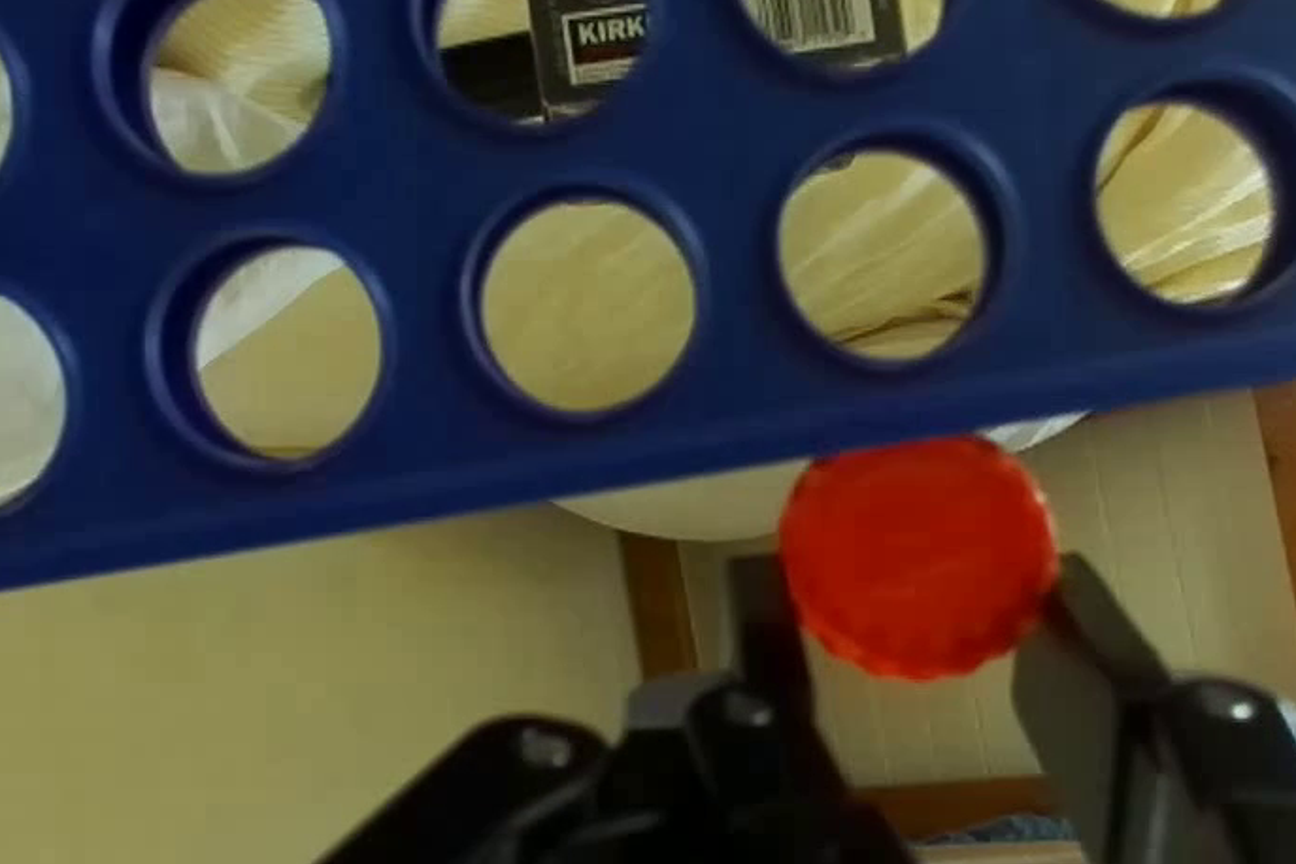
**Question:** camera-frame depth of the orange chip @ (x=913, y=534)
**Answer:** 16 cm.

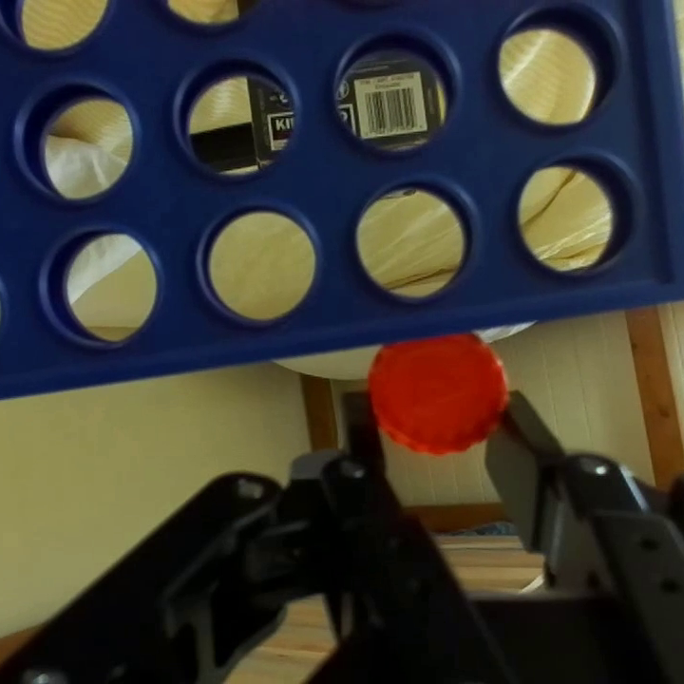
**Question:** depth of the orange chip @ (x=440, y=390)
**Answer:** 15 cm.

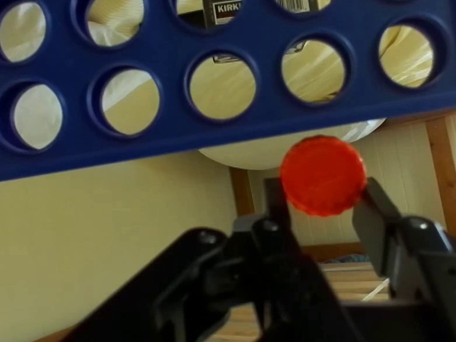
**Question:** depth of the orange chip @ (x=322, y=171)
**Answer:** 15 cm.

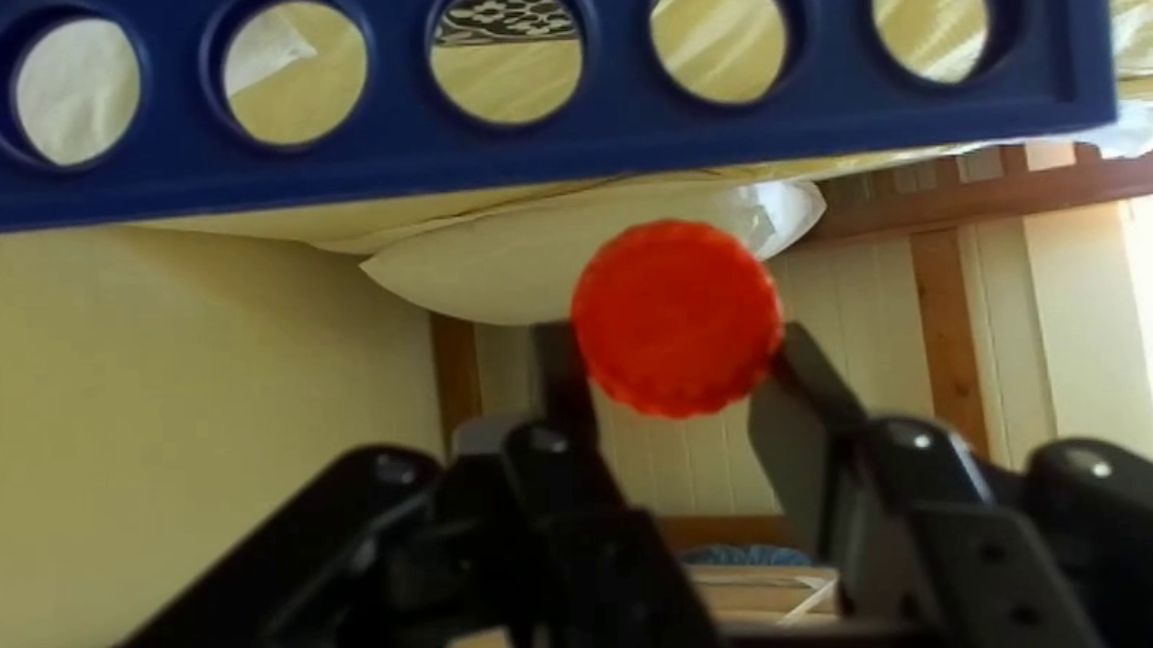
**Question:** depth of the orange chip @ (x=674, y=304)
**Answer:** 16 cm.

